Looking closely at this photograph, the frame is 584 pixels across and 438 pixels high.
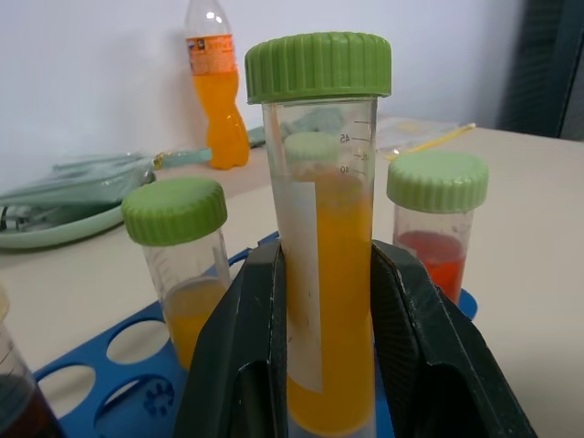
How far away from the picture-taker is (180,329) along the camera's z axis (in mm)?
139

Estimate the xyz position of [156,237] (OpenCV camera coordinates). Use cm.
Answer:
(-4.3, 0.6, 11.4)

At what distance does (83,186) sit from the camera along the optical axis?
1.194 ft

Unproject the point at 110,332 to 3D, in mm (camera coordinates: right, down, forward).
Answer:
(-85, 53, 168)

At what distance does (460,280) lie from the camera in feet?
0.47

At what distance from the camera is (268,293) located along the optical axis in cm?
7.0

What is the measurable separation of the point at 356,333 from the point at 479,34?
3.445 ft

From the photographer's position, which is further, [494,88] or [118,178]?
[494,88]

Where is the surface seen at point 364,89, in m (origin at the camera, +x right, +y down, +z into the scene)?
(0.015, -0.027, 0.076)

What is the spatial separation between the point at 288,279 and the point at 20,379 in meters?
0.08

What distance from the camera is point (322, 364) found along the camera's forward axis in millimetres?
93

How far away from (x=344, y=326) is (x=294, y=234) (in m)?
0.03

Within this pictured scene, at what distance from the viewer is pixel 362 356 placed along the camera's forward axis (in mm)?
96

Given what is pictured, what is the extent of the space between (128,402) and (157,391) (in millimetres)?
13

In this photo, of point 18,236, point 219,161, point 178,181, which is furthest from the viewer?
point 219,161

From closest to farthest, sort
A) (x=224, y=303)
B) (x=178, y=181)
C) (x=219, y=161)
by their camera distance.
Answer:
(x=224, y=303) < (x=178, y=181) < (x=219, y=161)

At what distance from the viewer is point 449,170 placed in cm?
12.2

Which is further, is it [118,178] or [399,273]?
[118,178]

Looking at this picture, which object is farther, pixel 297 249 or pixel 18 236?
pixel 18 236

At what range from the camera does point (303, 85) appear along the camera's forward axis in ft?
0.24

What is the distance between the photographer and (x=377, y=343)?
0.09m

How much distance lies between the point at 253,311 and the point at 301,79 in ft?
0.15

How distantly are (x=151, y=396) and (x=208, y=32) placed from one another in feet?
1.45
